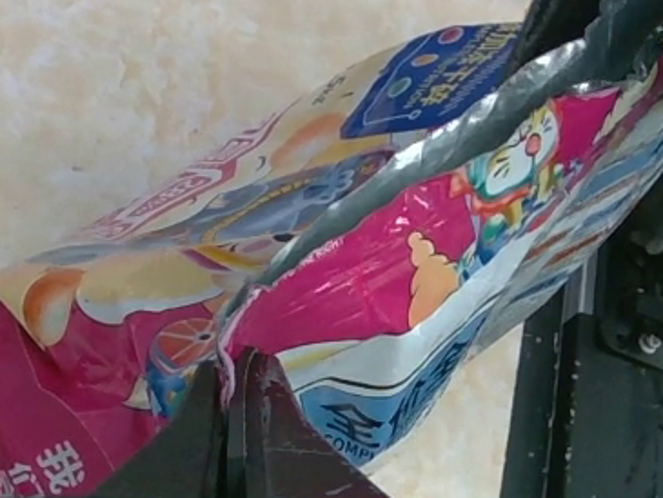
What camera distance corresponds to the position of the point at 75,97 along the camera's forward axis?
1.573ft

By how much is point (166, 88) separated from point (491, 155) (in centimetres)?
38.1

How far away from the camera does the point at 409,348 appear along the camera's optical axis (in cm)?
16.5

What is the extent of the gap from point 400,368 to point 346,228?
0.117ft

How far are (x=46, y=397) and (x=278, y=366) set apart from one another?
4.07 inches

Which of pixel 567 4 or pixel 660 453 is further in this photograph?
pixel 660 453

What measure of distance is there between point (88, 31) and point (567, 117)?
0.410 m

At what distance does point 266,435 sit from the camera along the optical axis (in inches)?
4.01

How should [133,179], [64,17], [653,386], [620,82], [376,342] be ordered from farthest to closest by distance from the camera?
1. [653,386]
2. [64,17]
3. [133,179]
4. [620,82]
5. [376,342]

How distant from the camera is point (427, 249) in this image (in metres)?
0.160

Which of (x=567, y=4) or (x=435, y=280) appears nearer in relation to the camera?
(x=435, y=280)

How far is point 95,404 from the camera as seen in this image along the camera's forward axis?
0.641 ft

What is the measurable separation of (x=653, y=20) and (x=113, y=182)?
343 mm

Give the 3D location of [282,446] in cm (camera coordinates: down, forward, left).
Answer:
(2.5, 9.8, 0.6)

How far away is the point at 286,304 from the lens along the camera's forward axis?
147 millimetres

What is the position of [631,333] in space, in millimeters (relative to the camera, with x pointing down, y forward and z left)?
(58, 554, -200)

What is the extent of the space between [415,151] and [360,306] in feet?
0.105

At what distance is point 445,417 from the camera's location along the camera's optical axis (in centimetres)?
47.9

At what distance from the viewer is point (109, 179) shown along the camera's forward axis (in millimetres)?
463

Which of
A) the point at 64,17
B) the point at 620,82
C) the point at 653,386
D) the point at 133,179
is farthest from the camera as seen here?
the point at 653,386

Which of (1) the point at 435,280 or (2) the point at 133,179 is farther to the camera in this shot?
(2) the point at 133,179

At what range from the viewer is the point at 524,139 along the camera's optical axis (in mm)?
168

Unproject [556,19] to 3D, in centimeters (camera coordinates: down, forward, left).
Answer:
(-5.4, 19.3, -5.2)
